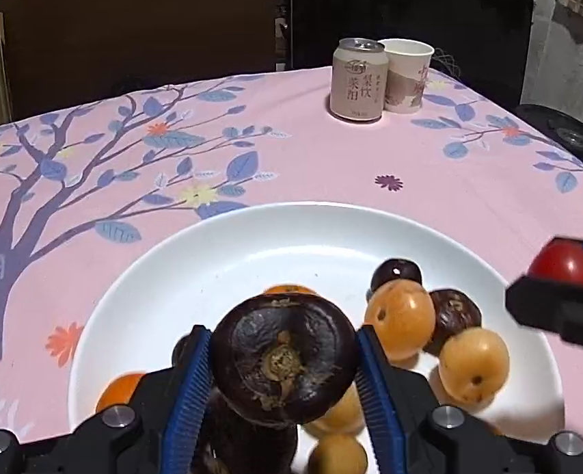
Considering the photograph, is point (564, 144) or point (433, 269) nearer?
point (433, 269)

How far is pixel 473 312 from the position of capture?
23.2 centimetres

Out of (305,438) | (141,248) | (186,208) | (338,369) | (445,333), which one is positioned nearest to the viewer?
(338,369)

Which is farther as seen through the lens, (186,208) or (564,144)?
(564,144)

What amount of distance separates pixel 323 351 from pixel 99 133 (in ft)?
1.432

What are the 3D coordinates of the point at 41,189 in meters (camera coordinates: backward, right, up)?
(-0.357, -0.244, 0.047)

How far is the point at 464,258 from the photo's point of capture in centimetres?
26.2

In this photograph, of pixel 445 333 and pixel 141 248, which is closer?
pixel 445 333

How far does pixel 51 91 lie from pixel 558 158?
1.242m

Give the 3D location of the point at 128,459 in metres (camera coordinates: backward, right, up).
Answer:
(-0.066, -0.030, -0.041)

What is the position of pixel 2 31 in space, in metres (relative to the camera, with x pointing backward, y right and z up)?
(-0.883, -0.820, 0.585)

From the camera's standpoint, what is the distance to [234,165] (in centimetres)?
39.7

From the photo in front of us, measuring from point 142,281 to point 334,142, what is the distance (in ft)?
0.908

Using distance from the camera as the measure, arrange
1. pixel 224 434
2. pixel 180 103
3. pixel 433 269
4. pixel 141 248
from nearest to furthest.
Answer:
pixel 224 434, pixel 433 269, pixel 141 248, pixel 180 103

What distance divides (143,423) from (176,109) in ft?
1.530

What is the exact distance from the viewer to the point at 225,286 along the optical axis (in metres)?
0.265

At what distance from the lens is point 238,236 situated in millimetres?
280

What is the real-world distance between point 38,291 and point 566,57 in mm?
1798

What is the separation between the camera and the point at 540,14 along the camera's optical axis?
1325mm

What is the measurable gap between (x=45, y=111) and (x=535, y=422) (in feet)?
4.326

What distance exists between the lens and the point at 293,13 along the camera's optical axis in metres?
1.102

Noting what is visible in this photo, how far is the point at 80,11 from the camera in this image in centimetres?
96.5

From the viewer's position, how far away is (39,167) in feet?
1.280
